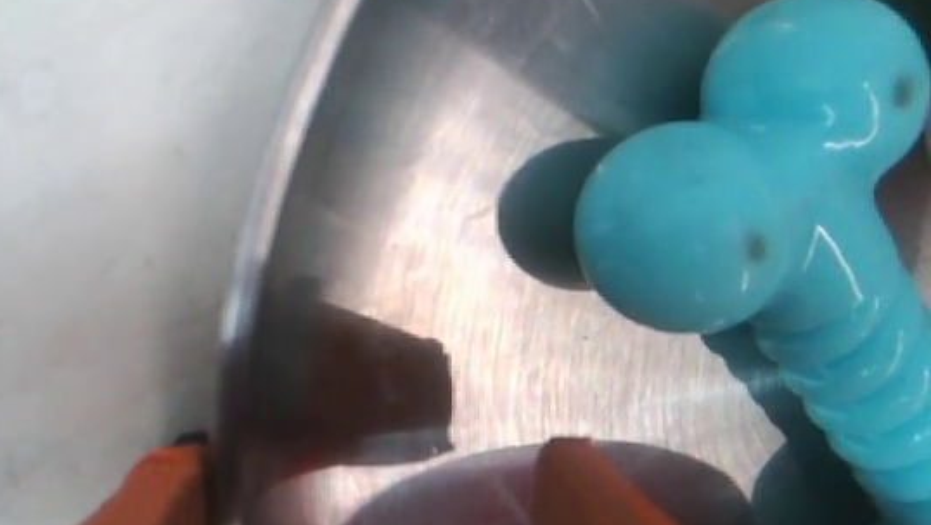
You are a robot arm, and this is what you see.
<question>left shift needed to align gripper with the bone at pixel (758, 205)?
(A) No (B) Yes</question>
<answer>A</answer>
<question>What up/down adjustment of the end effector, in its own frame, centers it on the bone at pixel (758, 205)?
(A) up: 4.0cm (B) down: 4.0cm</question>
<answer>A</answer>
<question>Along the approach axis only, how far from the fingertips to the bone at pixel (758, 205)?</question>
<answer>1.0cm</answer>
